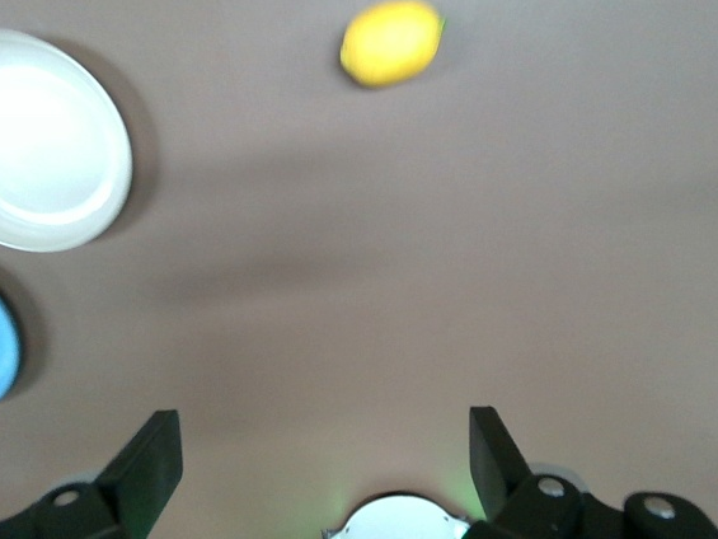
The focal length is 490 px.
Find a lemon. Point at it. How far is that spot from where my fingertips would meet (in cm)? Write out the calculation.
Where the fingertips would meet: at (326, 415), depth: about 16.4 cm
Lemon: at (390, 42), depth: about 39.0 cm
Forward = object depth - fingertip depth = 39.0 - 16.4 = 22.6 cm
Right of the fingertips: about 3.6 cm
Down from the fingertips: about -21.3 cm
Distance = sqrt(forward^2 + right^2 + down^2) = sqrt(22.6^2 + 3.6^2 + (-21.3)^2) = 31.3 cm
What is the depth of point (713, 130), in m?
0.470
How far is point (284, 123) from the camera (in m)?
0.465
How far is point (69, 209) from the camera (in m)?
0.478
